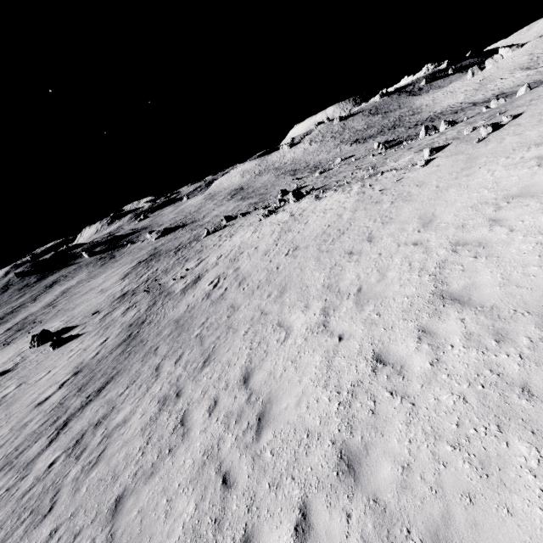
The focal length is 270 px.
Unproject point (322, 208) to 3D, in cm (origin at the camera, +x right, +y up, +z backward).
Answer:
(374, 460, -1977)

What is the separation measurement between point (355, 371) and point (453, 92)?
93.7 m

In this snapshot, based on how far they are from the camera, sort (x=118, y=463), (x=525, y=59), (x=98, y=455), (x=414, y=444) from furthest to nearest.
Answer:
(x=525, y=59), (x=98, y=455), (x=118, y=463), (x=414, y=444)

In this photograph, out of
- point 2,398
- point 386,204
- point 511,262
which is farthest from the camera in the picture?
point 2,398

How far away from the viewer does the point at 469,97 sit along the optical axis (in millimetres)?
59625

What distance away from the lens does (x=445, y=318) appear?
19.4 feet

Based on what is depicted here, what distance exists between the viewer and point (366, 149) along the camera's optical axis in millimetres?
54406

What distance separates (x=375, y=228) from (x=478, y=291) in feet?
19.8

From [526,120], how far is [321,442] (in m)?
14.8

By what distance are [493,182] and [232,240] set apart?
22321 mm

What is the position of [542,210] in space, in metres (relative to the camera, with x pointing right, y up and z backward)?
(6.65, 1.49, -6.66)

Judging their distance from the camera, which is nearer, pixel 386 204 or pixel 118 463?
pixel 118 463

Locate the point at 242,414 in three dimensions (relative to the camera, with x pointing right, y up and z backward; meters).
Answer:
(-0.75, -3.67, -6.96)

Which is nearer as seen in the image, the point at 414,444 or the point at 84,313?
the point at 414,444

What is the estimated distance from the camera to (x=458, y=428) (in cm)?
418

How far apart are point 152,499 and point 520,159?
14.4 metres

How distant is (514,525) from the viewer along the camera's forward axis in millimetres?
3141

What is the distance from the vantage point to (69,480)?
813 cm

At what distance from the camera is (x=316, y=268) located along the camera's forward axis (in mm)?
11656

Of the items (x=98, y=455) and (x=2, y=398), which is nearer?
(x=98, y=455)

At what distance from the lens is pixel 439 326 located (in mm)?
5824

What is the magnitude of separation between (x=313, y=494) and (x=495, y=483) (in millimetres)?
2644

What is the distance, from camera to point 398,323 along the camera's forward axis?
21.6ft
